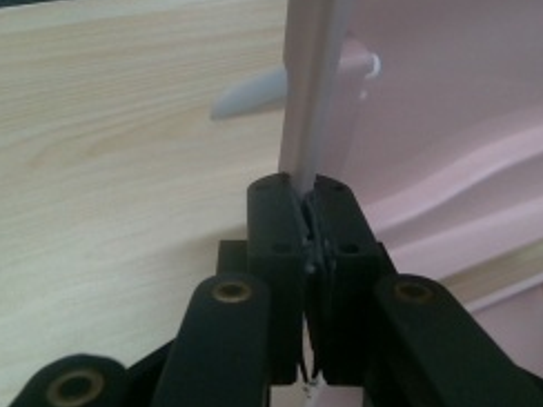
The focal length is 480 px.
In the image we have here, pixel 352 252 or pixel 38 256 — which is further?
pixel 38 256

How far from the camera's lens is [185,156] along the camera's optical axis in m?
0.300

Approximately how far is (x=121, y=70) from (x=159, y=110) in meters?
0.037

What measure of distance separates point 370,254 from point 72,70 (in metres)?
0.278

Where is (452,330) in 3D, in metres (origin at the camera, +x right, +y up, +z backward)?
(0.024, -0.017, -0.065)

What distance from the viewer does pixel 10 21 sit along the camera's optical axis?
0.298 meters

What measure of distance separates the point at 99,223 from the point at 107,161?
0.128ft

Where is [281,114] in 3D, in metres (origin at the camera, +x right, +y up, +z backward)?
(0.006, 0.060, -0.325)

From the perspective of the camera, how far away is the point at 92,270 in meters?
0.268

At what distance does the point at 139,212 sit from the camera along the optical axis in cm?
28.3

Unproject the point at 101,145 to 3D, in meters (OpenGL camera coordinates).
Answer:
(-0.104, 0.035, -0.289)

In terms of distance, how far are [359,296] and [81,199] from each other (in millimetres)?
235

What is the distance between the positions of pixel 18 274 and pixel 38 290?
14 millimetres

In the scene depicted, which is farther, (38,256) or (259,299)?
(38,256)

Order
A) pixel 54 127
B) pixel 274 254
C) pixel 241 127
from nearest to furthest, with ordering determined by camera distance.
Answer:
pixel 274 254
pixel 54 127
pixel 241 127

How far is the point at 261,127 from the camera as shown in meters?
0.317

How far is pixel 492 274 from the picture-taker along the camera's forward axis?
12.42 inches

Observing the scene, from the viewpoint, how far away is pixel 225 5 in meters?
0.339

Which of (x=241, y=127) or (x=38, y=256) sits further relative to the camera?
(x=241, y=127)

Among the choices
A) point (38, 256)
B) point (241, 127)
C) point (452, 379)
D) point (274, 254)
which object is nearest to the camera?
point (452, 379)

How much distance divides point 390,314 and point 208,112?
26.1 centimetres

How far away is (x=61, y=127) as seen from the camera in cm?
28.7

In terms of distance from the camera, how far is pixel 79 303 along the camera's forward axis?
0.262 meters
